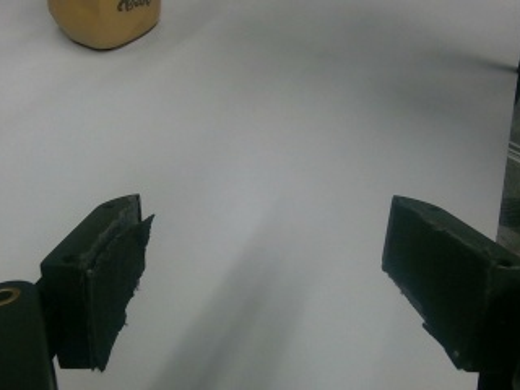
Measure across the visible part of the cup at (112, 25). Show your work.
Actual size ≈ 7.1 cm
Opposite edges: (57, 25), (155, 25)
Size in pixels = 155 - 57 = 98 px
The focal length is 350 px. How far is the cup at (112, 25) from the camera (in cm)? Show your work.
Distance from the camera = focal length · actual size / size in pixels = 350 · 7.1 / 98 = 25.4 cm
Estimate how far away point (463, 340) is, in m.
0.072
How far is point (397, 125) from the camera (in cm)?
26.1
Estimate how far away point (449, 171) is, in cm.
24.2
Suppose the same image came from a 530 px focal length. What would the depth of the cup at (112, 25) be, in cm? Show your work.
Distance from the camera = focal length · actual size / size in pixels = 530 · 7.1 / 98 = 38.4 cm
